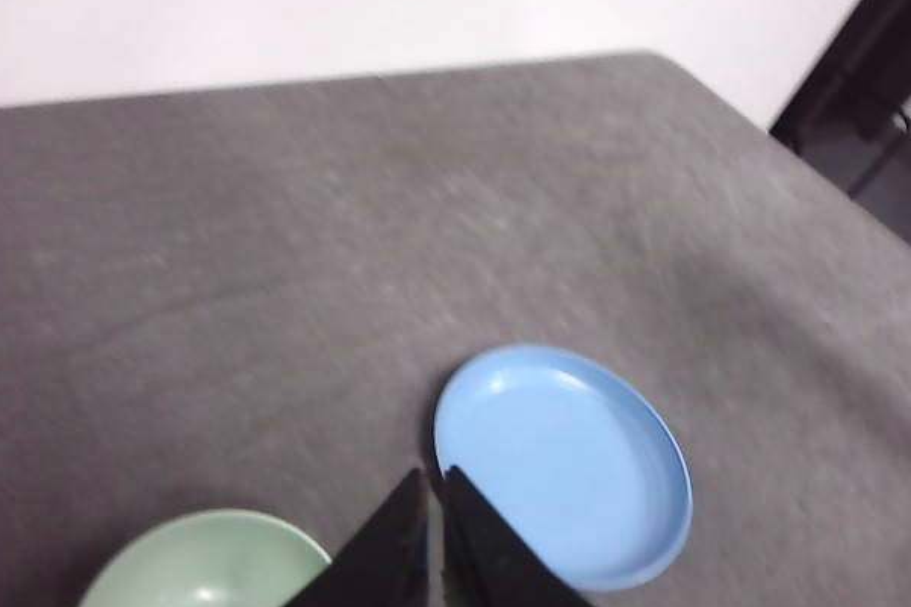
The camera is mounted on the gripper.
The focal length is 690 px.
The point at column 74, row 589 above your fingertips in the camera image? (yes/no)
no
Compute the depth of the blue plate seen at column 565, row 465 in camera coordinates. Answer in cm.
~52.7 cm
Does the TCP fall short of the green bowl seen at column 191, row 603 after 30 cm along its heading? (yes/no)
no
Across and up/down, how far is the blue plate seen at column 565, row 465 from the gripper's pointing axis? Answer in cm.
9.6 cm right / 21.6 cm down
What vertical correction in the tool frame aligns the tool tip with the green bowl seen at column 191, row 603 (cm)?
21.5 cm down
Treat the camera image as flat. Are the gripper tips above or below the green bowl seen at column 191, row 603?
above
